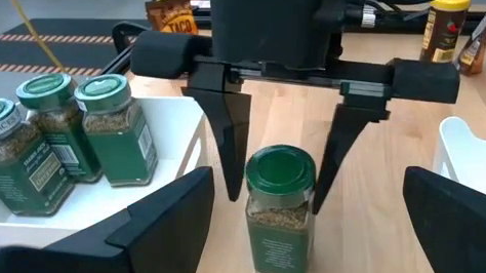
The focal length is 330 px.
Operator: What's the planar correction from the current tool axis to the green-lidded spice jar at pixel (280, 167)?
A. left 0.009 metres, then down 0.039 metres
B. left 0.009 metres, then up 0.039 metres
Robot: A
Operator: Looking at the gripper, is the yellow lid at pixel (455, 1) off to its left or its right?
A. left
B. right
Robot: B
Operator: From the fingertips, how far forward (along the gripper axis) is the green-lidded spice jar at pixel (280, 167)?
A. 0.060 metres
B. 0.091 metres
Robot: B
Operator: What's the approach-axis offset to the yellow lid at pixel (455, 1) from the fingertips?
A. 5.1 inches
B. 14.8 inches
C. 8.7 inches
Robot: B
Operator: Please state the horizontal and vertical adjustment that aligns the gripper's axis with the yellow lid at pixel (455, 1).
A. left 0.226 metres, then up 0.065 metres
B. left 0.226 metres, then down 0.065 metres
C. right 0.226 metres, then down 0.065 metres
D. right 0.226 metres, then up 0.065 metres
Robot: D
